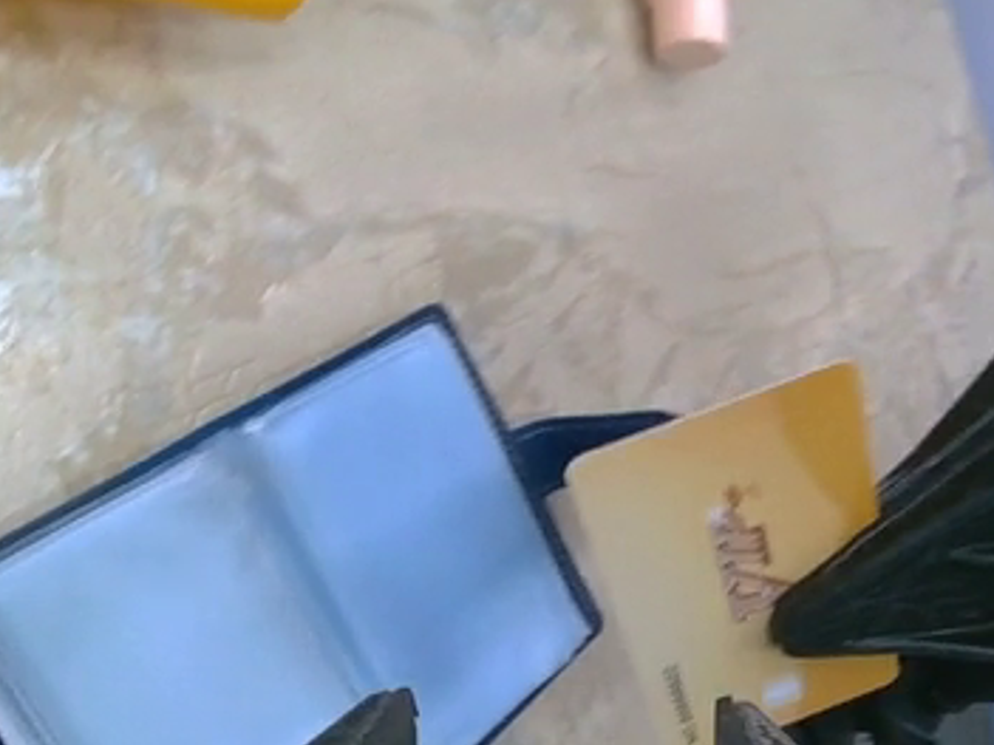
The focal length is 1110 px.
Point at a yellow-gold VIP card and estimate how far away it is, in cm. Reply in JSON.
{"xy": [706, 514], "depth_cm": 19.9}
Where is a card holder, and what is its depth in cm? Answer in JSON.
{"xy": [349, 542], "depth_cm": 25.3}
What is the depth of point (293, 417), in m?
0.246
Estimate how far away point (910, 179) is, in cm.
53.8
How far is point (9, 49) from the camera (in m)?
0.218
